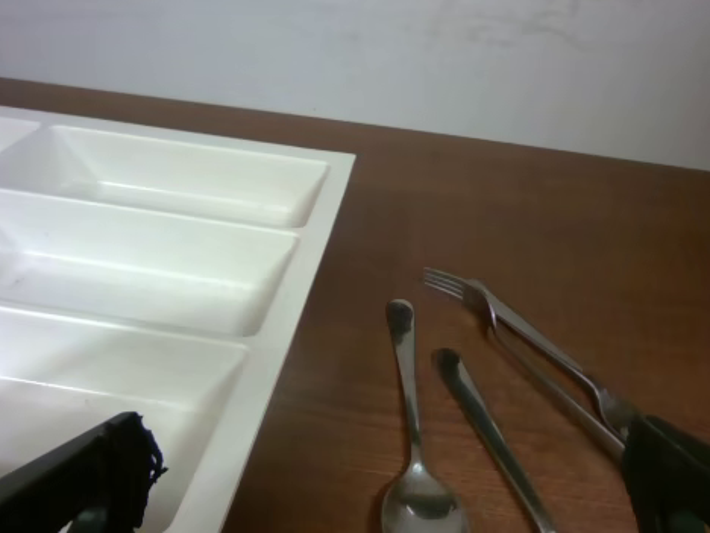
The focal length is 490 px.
Horizontal and vertical move so the jaws point at the small metal spoon @ column 420, row 503 (mm)? Don't use digits.
Right eighteen millimetres, down one hundred forty millimetres

Looking at this frame, how far are the fingertips from the utensil @ column 451, row 366 (mm)? Don't use digits.
Two hundred twenty-six millimetres

Please find the distance between the handle @ column 399, row 315 and the gripper's fingertips. Use mm. Don't use digits.
Two hundred fifty-one millimetres

How far is it, along the gripper's heading, from the fingertips to the small metal spoon @ column 420, row 503 (mm)? Don't use digits.
Ninety-eight millimetres

